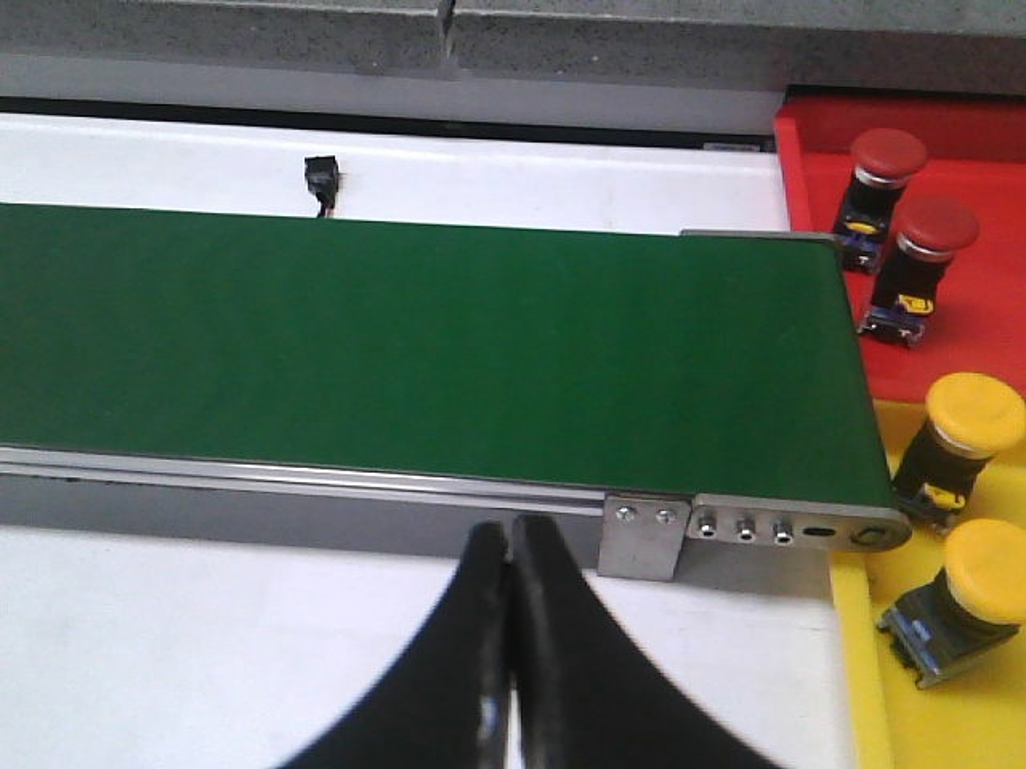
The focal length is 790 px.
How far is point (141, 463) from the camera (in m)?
0.324
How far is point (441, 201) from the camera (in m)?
0.525
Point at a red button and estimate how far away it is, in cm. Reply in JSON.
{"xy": [888, 152], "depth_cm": 41.7}
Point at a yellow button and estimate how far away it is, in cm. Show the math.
Pixel: (985, 548)
Endpoints: (985, 519), (985, 620)
Size in the image = 620 - 519 = 101 px
Actual size ≈ 3.5 cm
Distance = focal length * actual size / size in the image = 790 * 3.5 / 101 = 27.4 cm
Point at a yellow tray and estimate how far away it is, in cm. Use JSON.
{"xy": [967, 721], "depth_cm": 31.0}
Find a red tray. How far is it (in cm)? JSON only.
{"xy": [973, 140], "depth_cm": 51.7}
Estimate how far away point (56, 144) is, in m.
0.578
